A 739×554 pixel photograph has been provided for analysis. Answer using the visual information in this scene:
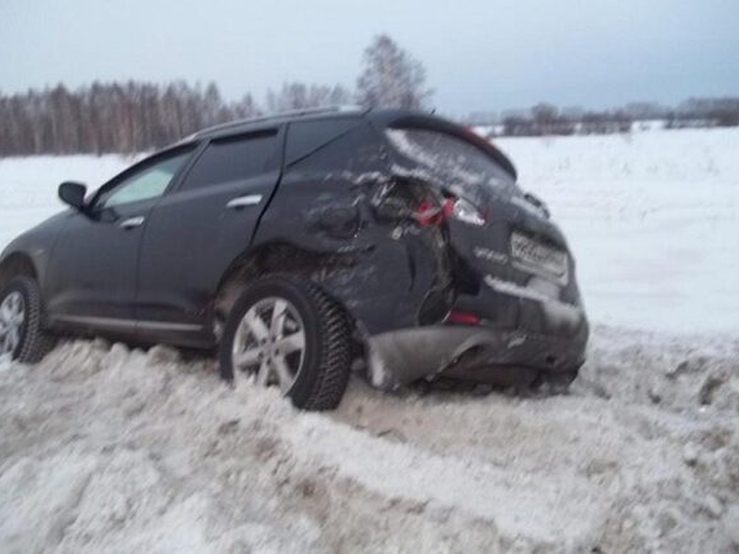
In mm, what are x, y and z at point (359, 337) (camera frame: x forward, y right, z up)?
(3366, -47, -275)

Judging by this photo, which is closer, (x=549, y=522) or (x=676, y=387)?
(x=549, y=522)

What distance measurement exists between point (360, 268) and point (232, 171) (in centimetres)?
126

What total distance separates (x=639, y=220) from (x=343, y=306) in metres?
10.2

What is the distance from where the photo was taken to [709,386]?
4.21 metres

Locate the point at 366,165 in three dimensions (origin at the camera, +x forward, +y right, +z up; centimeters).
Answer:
(353, -1, 54)

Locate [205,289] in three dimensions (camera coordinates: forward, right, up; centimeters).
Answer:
(389, -87, -6)

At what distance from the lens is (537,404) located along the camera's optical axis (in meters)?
3.69

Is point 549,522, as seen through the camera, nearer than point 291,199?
Yes

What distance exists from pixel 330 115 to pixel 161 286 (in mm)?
1348

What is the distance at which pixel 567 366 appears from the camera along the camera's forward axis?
387cm

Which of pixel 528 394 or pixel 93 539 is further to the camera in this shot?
pixel 528 394

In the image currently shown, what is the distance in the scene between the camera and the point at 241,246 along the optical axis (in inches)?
147

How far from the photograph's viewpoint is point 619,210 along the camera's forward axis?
1353cm

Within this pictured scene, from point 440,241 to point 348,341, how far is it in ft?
2.01

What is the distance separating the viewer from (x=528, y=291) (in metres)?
3.53

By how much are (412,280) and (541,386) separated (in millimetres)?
1271

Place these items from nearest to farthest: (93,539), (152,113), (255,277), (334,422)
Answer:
(93,539)
(334,422)
(255,277)
(152,113)

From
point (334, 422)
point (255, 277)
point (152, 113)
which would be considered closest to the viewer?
point (334, 422)

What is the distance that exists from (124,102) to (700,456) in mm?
78551

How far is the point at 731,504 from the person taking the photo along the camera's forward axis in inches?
108

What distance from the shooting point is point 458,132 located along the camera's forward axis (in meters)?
4.12

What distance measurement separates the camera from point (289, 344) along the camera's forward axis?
3.36 meters
